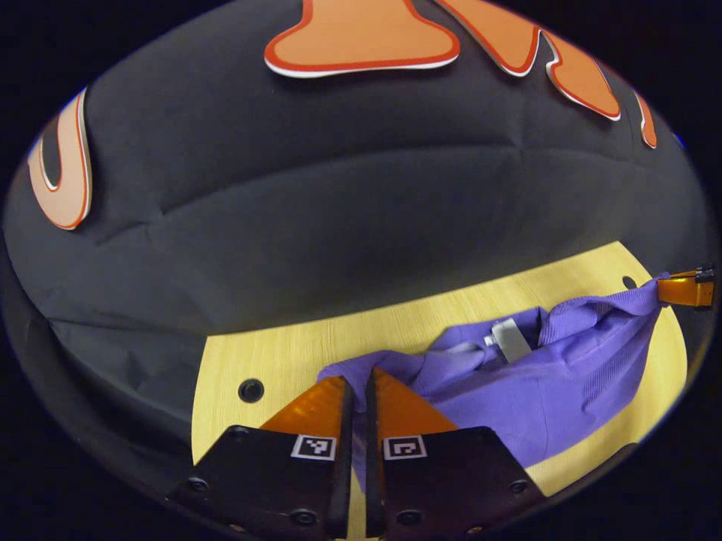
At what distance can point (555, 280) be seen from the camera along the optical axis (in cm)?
40.4

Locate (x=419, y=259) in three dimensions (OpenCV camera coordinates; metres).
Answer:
(0.074, -0.016, 0.298)

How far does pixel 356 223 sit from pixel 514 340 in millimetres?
335

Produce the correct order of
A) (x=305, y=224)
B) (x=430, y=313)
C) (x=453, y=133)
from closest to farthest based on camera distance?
(x=453, y=133)
(x=305, y=224)
(x=430, y=313)

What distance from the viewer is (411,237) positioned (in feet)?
0.838

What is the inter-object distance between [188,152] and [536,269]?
0.619 m

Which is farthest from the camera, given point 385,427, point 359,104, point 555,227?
point 555,227

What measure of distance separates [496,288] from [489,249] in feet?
0.546

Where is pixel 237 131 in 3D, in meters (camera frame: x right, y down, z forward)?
(-0.086, -0.112, 0.126)

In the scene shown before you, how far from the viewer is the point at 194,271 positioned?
0.800 feet

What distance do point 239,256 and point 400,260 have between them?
0.188 metres

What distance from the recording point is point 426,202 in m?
0.215

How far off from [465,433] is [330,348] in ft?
1.203

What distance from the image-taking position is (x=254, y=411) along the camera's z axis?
12.77 inches

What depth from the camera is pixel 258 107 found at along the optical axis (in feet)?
0.373

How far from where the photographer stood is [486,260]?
1.099 feet

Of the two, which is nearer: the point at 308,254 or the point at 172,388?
the point at 308,254

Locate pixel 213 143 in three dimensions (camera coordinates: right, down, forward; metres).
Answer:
(-0.107, -0.108, 0.128)

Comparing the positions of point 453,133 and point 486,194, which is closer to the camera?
point 453,133

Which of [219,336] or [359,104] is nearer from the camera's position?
[359,104]

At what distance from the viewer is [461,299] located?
42.3cm

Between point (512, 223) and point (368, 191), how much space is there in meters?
0.203

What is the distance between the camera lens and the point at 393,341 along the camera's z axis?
0.392m
